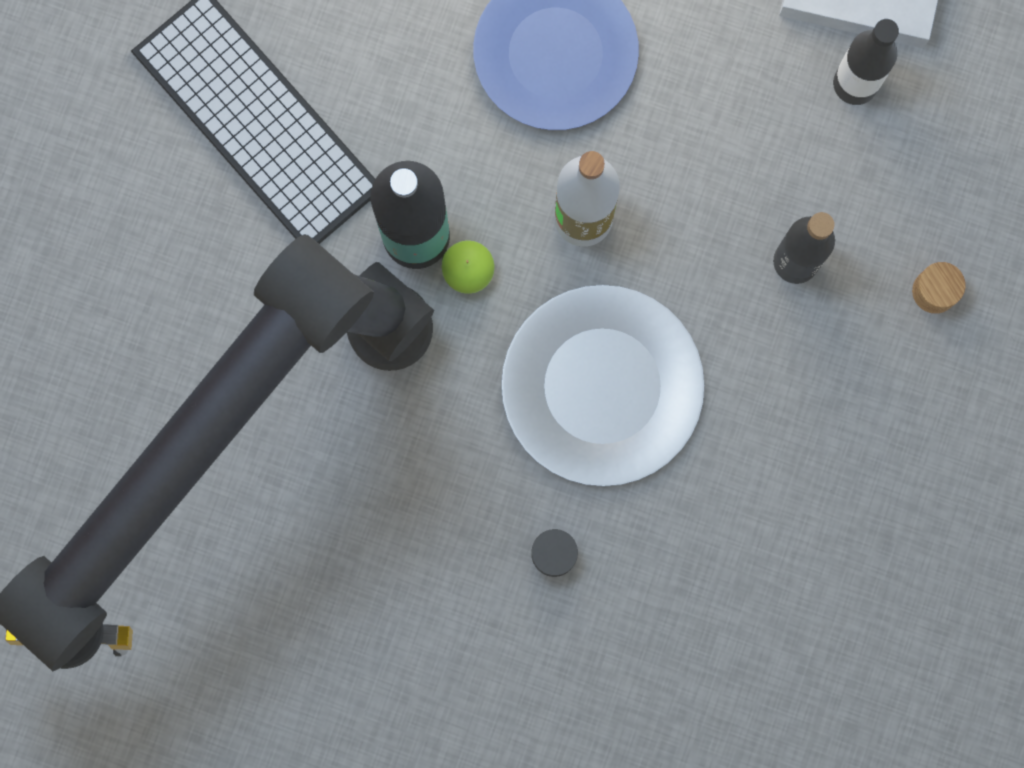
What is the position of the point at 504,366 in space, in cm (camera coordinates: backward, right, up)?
(-269.4, -1.0, 2.2)

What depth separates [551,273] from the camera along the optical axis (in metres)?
2.73

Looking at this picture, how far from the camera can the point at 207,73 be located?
9.002 feet

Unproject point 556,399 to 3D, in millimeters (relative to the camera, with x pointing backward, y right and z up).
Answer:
(-2699, 57, -20)

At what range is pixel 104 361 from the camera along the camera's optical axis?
271.1 cm

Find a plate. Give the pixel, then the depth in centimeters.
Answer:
(556, 59), 275.9 centimeters

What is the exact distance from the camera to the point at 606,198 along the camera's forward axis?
252.7 centimetres

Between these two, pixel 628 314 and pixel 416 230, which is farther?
pixel 628 314

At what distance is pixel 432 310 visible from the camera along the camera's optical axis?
257.0cm

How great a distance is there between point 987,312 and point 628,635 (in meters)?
0.63

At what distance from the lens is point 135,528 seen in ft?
7.18

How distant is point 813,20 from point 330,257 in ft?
3.00

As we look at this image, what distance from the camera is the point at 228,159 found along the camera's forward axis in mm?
2732

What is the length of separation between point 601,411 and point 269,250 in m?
0.48

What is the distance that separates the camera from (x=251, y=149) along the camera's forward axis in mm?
2730

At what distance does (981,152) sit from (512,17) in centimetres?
64.0
